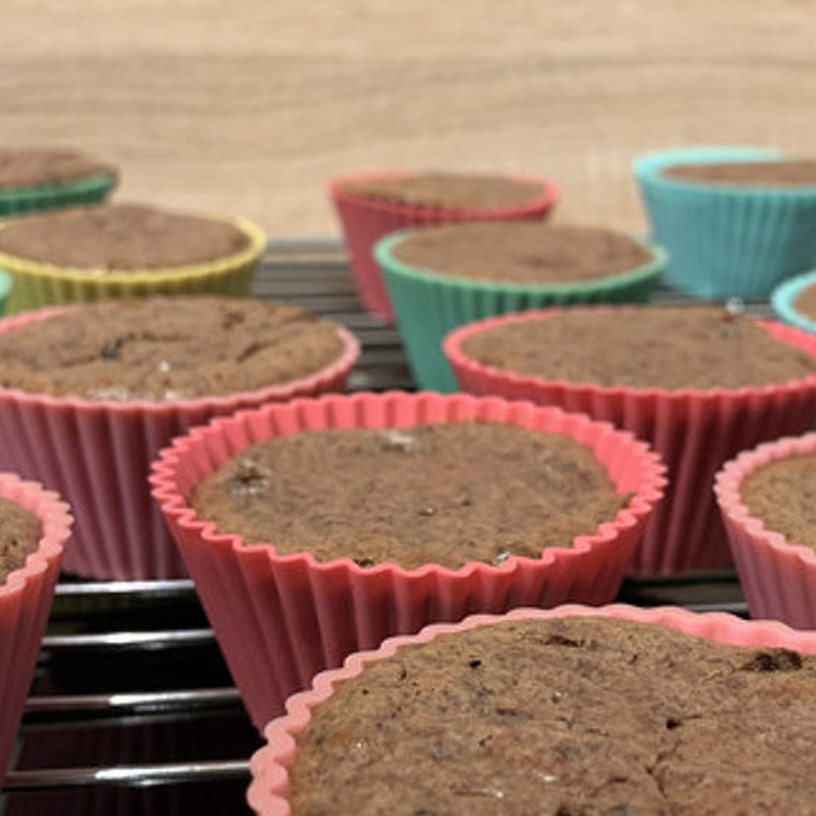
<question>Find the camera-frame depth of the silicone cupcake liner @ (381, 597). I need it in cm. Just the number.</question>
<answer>29.1</answer>
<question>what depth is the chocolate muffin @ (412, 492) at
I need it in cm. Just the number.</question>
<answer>31.6</answer>
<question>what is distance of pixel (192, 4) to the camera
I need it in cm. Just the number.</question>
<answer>51.8</answer>
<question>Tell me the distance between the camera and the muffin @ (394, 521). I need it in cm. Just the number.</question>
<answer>30.6</answer>
